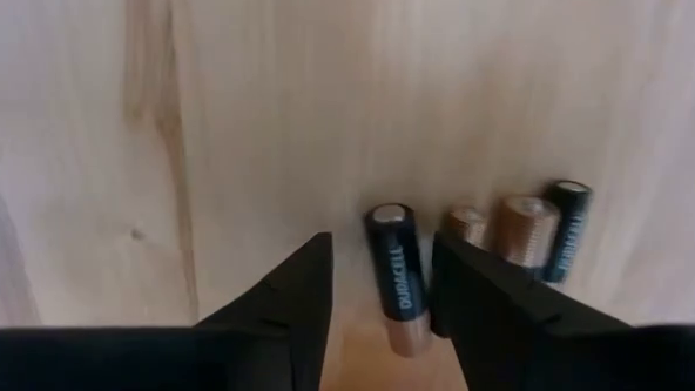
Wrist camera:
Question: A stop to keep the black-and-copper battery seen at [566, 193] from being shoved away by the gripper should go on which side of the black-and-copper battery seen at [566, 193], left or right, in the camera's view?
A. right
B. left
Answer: A

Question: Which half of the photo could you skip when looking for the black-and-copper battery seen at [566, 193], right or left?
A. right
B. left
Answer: B

